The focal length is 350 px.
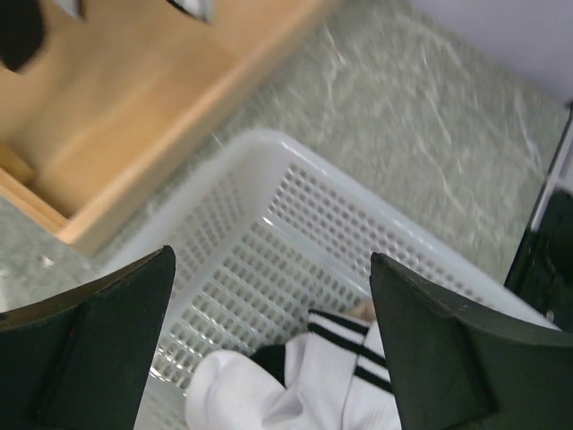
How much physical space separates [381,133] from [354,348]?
0.27 meters

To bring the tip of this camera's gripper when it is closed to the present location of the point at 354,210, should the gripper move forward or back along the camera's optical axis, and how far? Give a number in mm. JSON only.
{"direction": "forward", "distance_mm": 158}

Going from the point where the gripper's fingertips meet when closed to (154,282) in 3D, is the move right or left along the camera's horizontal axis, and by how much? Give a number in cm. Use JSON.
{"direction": "left", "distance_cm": 4.2}

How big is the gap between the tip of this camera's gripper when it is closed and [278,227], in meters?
0.23

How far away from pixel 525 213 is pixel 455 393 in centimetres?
47.7

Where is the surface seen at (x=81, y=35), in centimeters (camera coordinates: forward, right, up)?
(41.5, -24.5, 21.8)

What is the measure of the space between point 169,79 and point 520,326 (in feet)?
1.43

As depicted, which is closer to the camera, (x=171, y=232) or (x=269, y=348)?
(x=171, y=232)

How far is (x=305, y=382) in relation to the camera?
28.9cm

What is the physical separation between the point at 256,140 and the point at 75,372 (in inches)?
9.40

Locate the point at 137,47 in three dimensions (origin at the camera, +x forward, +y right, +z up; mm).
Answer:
(424, -180, 207)

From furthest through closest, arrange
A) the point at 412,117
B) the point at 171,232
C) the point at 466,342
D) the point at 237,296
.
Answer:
the point at 412,117 > the point at 237,296 > the point at 171,232 > the point at 466,342

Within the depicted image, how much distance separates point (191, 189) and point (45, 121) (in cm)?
22.5

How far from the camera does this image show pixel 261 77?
1.422 ft

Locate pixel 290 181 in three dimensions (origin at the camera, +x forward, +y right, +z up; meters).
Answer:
(0.323, 0.005, 0.033)

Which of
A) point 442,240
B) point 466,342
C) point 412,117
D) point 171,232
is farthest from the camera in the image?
point 412,117

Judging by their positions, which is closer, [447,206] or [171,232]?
[171,232]

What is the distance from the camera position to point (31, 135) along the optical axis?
364mm

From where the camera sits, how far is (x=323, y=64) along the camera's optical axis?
476mm

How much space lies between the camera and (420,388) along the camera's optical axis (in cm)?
9.3

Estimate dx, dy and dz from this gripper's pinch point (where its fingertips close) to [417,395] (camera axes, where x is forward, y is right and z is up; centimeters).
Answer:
(-5.4, 4.2, -3.1)

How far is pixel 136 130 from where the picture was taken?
38.8 cm

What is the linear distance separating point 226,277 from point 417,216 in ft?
0.78

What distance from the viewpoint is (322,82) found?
465 mm

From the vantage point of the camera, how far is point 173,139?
34.2cm

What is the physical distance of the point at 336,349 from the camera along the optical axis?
0.32 meters

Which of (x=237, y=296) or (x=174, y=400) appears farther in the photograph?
(x=237, y=296)
